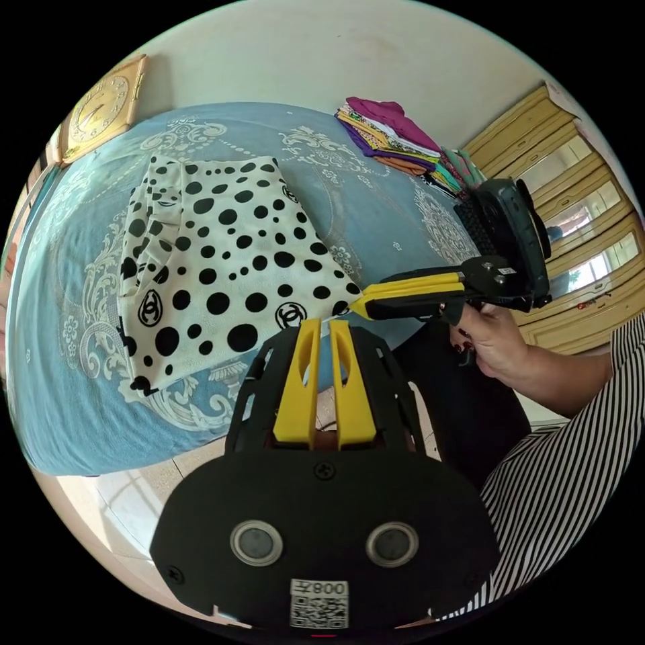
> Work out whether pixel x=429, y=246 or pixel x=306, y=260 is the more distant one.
Pixel x=429, y=246.
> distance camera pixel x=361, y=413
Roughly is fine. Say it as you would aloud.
Sixty-nine millimetres.
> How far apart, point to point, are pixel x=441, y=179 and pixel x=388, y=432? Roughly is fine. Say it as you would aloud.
One thousand one hundred twenty-two millimetres.
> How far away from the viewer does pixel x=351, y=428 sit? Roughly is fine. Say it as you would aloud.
Sixty-four millimetres.
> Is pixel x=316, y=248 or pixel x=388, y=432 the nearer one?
Pixel x=388, y=432.
